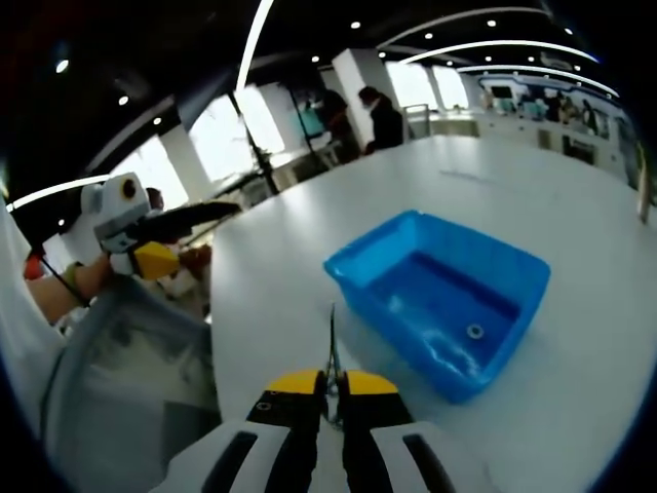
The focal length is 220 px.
**how far away is the table at pixel (x=266, y=297) from the camera in this shot**
0.281 metres

**Please verify whether the lens is less than 0.5 metres from the blue container at pixel (x=441, y=293). Return a boolean.**
true

**how far apart pixel (x=321, y=104) and the table at pixel (x=266, y=297)**
2.337 metres

**Which object lies further away from the lens, pixel (x=321, y=104) or pixel (x=459, y=204)?**
pixel (x=321, y=104)

**Say which is more distant from the camera: pixel (x=411, y=182) or pixel (x=500, y=193).**
pixel (x=411, y=182)

**What's the distance to pixel (x=164, y=355) from the camera position?**
0.191 metres

**the depth at pixel (x=413, y=340)?**
0.122 metres

